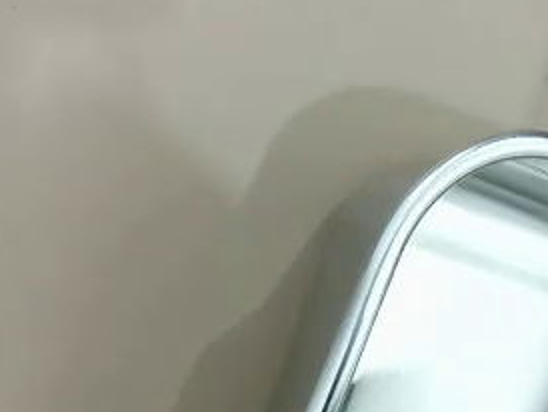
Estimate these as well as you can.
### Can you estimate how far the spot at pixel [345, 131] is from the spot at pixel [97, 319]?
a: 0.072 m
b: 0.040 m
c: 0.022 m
a

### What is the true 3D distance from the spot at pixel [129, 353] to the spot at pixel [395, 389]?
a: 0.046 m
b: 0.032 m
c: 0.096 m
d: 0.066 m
d

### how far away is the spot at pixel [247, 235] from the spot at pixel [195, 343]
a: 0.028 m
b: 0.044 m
a

